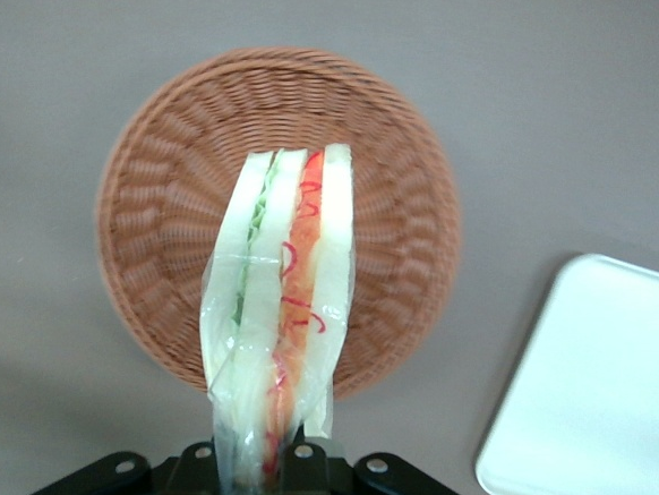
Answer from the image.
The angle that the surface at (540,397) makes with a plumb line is 90°.
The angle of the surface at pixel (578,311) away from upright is 89°.
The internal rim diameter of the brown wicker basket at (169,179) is 10.6 in.
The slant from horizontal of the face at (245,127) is 4°.
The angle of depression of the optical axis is 81°.
